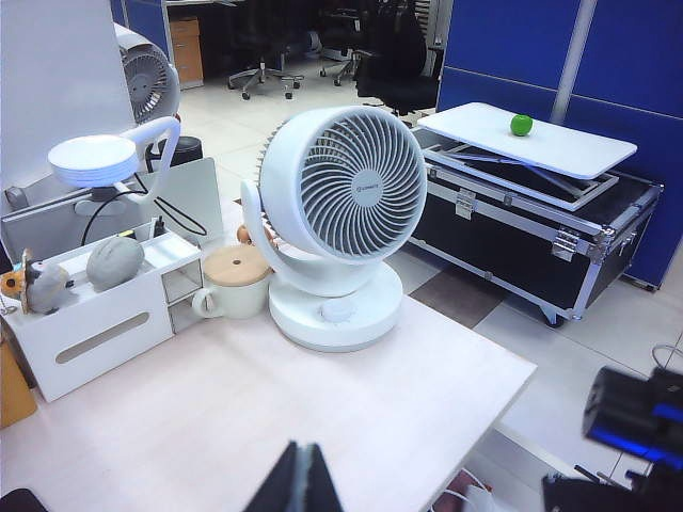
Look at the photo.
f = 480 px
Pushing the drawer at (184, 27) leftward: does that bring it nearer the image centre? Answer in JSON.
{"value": "no"}
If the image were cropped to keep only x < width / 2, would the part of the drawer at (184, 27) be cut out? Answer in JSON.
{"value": "no"}
